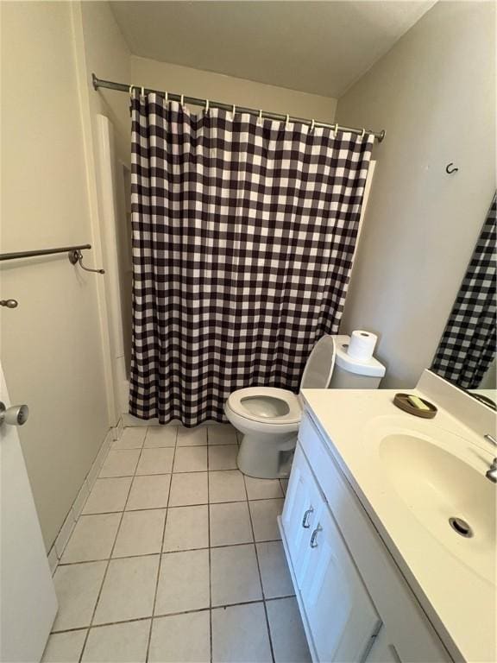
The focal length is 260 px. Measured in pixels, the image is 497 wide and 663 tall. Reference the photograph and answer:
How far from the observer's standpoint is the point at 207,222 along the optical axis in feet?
4.60

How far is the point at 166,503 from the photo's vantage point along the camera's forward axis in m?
1.39

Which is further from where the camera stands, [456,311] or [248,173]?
[248,173]

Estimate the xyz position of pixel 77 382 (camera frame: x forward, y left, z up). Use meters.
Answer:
(1.25, 0.82, -0.24)

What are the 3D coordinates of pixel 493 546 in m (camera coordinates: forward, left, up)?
(0.64, -0.60, -0.53)

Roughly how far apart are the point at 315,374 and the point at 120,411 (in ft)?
4.36

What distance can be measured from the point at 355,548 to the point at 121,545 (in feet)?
3.59

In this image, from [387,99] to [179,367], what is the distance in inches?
75.8

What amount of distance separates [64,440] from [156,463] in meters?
0.63

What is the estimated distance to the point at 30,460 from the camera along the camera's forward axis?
0.92 m

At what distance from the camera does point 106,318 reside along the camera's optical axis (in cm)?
154

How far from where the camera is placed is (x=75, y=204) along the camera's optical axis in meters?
1.19

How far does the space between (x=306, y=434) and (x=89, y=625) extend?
40.8 inches

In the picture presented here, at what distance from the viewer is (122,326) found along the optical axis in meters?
1.69

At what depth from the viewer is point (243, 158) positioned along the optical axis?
133 cm

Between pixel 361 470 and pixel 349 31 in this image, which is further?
pixel 349 31

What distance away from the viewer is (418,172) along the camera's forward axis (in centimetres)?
120

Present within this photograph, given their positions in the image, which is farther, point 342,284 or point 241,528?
point 342,284

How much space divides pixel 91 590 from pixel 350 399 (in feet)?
4.14

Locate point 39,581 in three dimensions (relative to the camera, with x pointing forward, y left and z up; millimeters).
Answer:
(809, 644, -769)

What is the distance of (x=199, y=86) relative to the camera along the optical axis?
180 cm

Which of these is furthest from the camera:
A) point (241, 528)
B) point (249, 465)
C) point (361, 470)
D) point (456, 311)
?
point (249, 465)

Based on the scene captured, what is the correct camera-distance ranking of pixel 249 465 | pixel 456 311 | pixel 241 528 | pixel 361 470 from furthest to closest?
pixel 249 465
pixel 241 528
pixel 456 311
pixel 361 470
